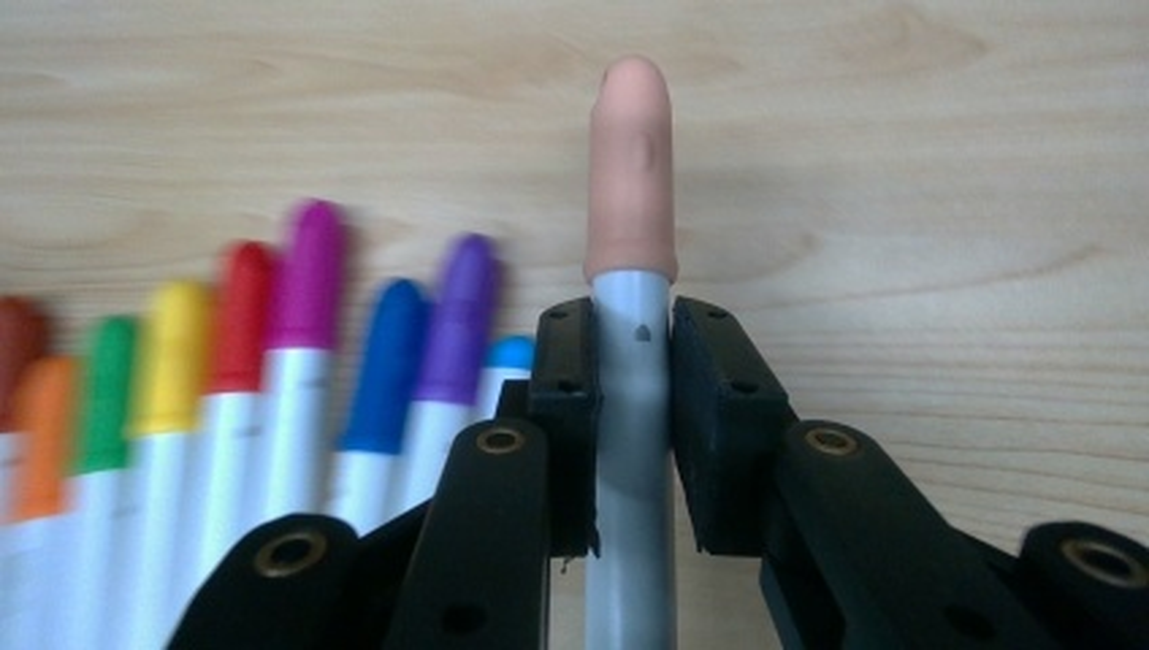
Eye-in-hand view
Sweeping your eyes across from the left edge, would the green cap at column 101, row 450 be seen before or after the midpoint?
before

Which sits closer to the frame's left border: the purple marker at column 440, row 413 or the green cap at column 101, row 450?
the green cap

Which way should I slide the picture under the crop box to centre the pink cap at column 310, row 283, right or left?
right

